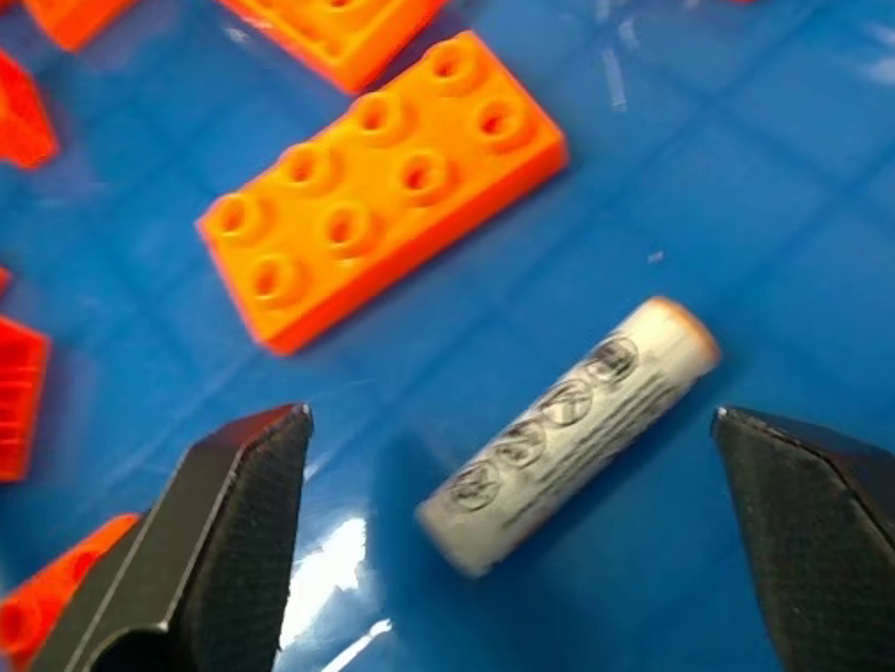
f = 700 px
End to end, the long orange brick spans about 65 millimetres.
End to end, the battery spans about 52 millimetres.
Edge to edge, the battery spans 14 millimetres.
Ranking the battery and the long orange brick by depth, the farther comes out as the long orange brick.
